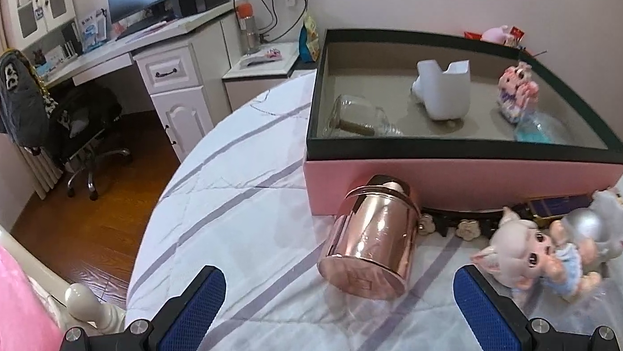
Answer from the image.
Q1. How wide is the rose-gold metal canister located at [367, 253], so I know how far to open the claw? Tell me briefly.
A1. The rose-gold metal canister located at [367, 253] is approximately 4.1 centimeters in width.

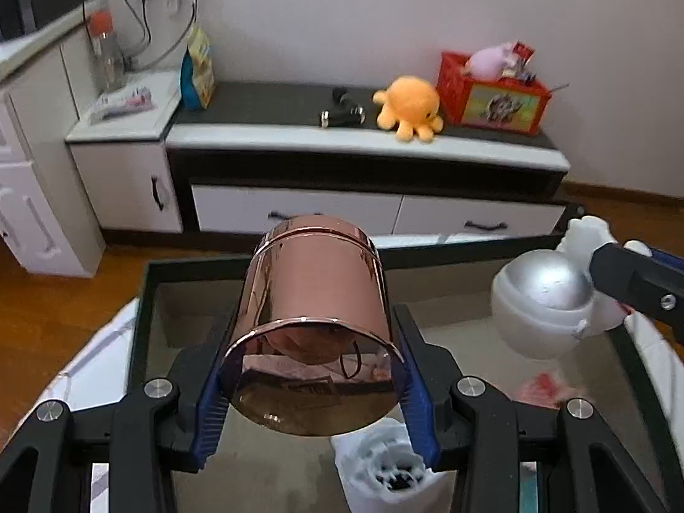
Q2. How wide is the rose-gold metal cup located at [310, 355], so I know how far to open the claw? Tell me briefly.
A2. The rose-gold metal cup located at [310, 355] is approximately 3.7 centimeters in width.

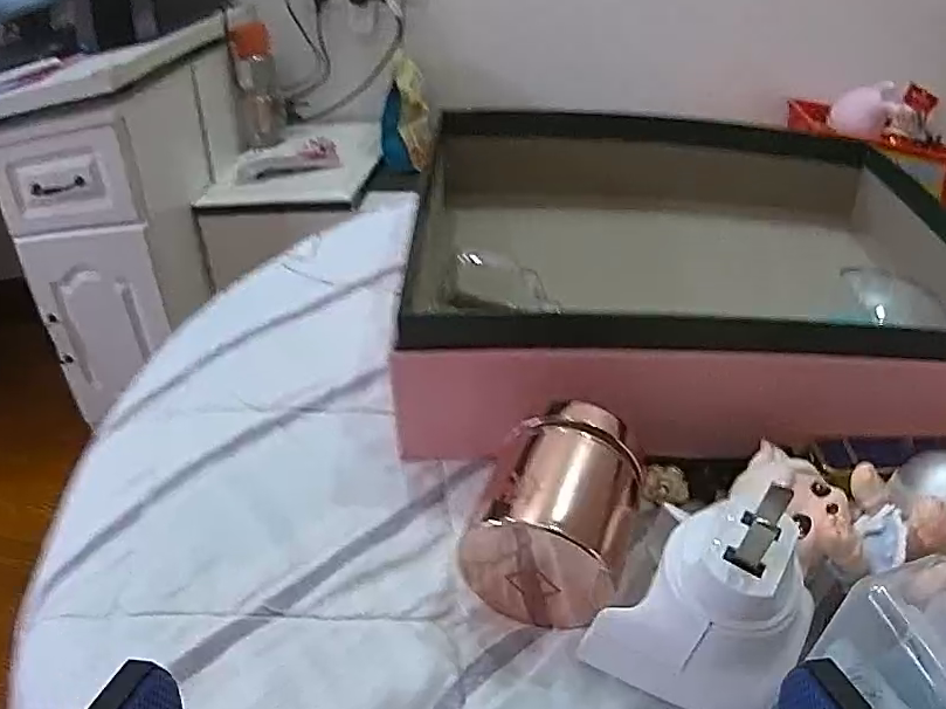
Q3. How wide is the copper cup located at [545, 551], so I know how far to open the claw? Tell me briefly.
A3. The copper cup located at [545, 551] is approximately 4.2 centimeters in width.

